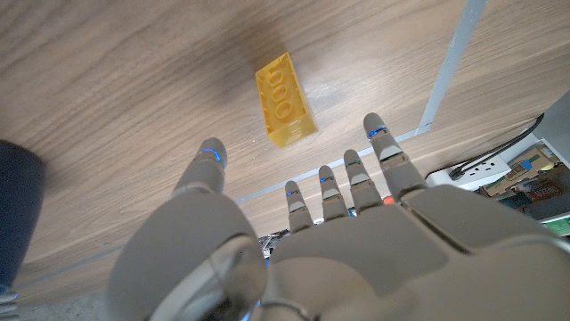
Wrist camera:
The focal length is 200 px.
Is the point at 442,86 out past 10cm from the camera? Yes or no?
Yes.
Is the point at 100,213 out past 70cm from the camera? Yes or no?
No.
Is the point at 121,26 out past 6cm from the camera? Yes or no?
Yes.
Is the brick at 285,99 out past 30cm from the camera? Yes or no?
No.
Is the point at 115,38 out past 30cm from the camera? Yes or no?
No.
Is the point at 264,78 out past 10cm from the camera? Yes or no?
Yes.
